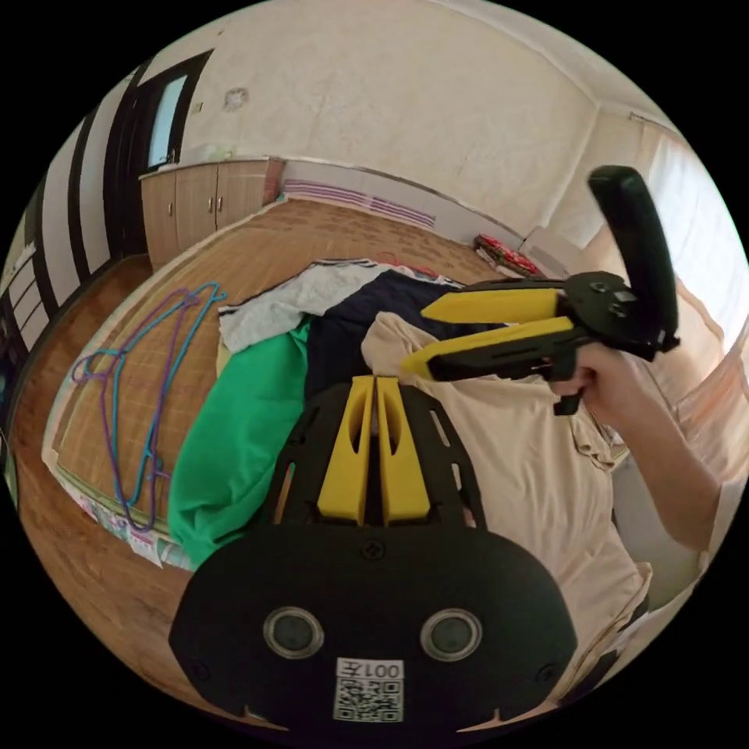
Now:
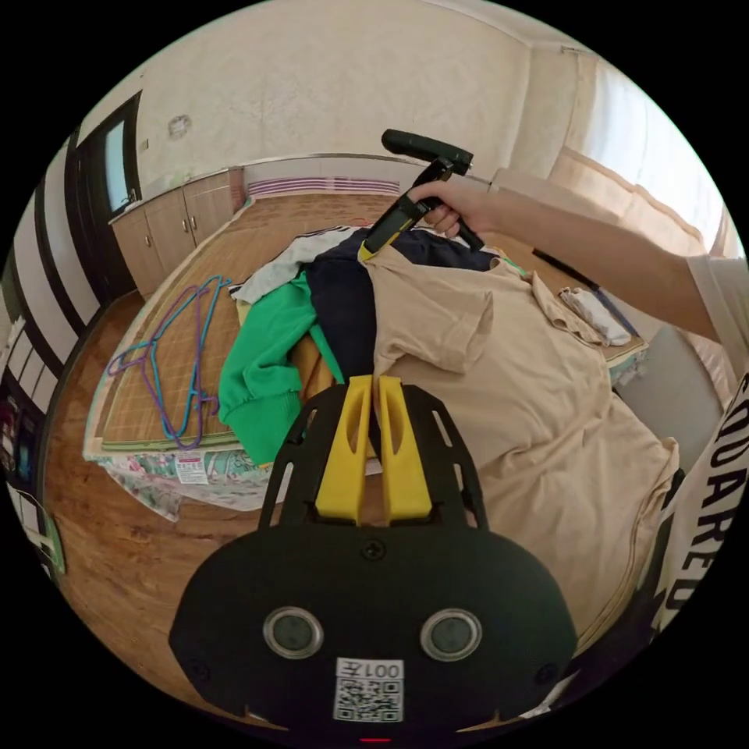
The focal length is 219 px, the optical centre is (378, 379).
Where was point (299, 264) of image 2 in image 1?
[303, 314]
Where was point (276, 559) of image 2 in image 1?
on the gripper
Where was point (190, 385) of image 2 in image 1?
[146, 442]
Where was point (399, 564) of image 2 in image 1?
on the gripper
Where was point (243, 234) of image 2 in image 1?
[261, 235]
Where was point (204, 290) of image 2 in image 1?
[193, 300]
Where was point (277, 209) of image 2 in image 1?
[306, 215]
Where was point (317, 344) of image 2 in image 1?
hidden
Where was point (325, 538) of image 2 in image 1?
on the gripper
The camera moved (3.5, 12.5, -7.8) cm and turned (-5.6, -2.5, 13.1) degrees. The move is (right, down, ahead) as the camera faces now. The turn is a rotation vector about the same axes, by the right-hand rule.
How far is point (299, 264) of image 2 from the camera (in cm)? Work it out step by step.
Same point in image 1: (303, 314)
Lens distortion: too large to triangulate
Depth ~ 38.8 cm
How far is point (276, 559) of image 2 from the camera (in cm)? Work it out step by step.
Same point in image 1: it moves with the camera, so can't triangulate
Depth ~ 4.1 cm
